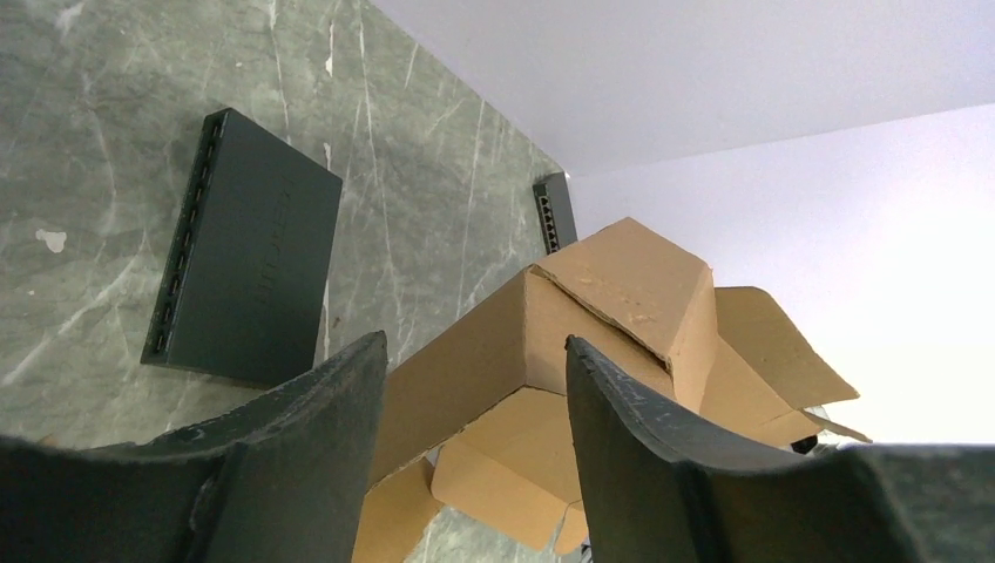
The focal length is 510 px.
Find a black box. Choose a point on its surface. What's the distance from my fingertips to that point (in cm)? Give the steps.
Where the fingertips would meet: at (475, 344), depth ≈ 14.9 cm
Black box: at (236, 316), depth ≈ 30.2 cm
Forward = object depth − fingertip depth = 30.2 − 14.9 = 15.3 cm
Right of the fingertips ≈ -15.0 cm
Down from the fingertips ≈ 0.1 cm
Straight-line distance = √(forward² + right² + down²) = √(15.3² + (-15.0)² + 0.1²) = 21.4 cm
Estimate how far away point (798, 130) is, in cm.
81.6
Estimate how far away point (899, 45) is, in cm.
59.3
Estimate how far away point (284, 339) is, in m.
0.332
